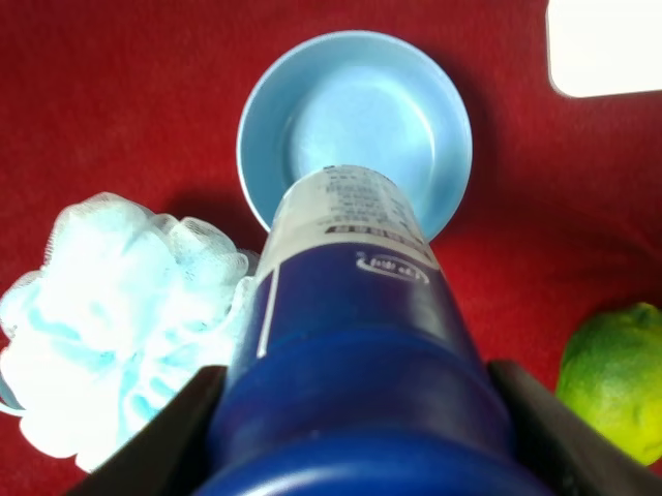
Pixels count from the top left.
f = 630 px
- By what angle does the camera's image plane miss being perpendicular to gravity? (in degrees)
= 7
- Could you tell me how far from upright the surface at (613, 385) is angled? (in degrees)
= 68
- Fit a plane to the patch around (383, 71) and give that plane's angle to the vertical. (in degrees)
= 16
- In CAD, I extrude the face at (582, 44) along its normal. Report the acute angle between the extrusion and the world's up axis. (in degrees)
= 2
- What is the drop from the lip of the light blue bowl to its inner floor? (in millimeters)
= 51
